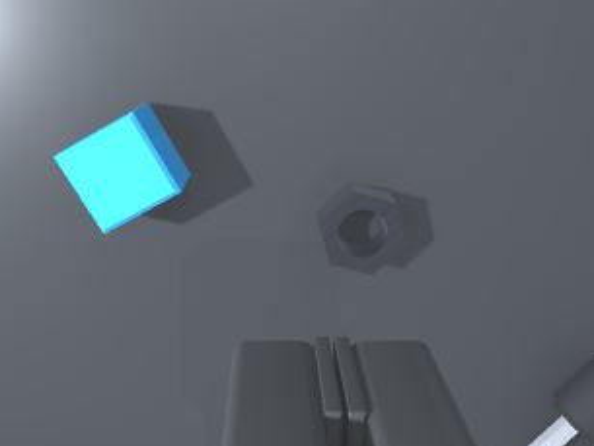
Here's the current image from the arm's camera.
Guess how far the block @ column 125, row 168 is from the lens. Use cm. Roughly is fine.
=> 20 centimeters
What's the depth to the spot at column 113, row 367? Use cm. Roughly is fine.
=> 25 centimeters
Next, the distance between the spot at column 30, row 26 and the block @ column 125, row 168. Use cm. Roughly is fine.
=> 6 centimeters
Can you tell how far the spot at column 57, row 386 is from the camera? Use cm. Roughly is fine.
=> 25 centimeters
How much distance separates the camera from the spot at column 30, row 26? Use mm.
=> 214 millimeters
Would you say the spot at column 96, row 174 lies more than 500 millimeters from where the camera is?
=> nope
